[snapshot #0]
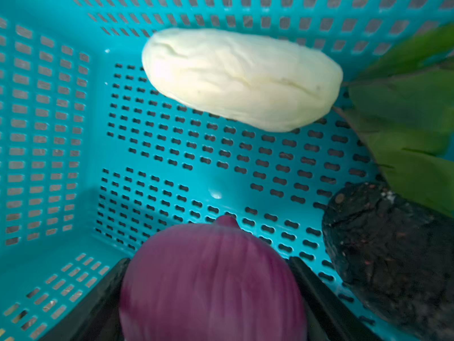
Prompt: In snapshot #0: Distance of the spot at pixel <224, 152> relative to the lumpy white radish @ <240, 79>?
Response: 6.6 cm

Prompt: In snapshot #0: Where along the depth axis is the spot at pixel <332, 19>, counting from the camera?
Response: 10.0 cm

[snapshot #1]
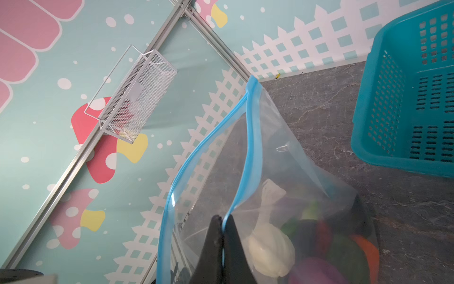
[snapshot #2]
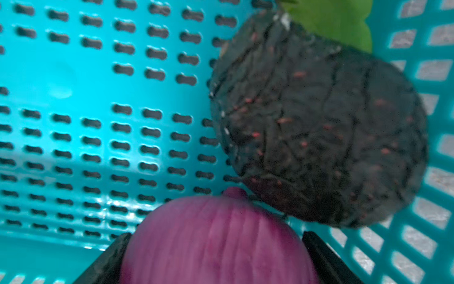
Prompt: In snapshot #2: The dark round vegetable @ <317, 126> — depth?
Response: 5.4 cm

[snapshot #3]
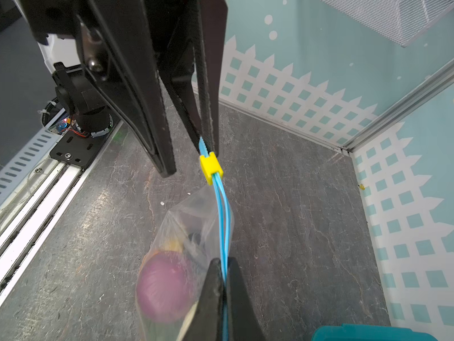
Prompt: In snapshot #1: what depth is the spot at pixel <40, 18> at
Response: 44.3 cm

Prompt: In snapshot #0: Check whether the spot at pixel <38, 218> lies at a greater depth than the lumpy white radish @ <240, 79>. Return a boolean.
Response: True

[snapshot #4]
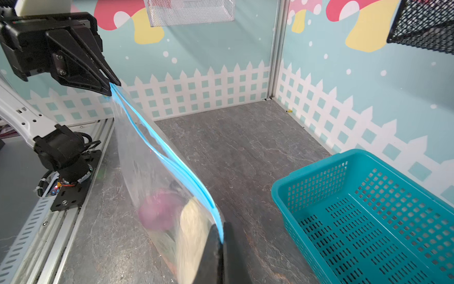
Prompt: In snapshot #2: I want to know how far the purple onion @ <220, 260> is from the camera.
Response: 6.3 cm

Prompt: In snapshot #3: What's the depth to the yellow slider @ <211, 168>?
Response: 10.8 cm

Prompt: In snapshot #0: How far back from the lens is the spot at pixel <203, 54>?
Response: 10.2 cm

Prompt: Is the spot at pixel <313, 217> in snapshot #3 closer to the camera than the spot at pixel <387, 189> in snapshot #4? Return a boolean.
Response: False

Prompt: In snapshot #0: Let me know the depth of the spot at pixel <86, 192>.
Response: 19.3 cm

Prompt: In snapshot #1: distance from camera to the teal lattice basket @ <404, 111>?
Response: 28.6 cm

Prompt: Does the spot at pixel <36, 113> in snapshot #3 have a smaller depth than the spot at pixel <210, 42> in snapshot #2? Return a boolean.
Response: False

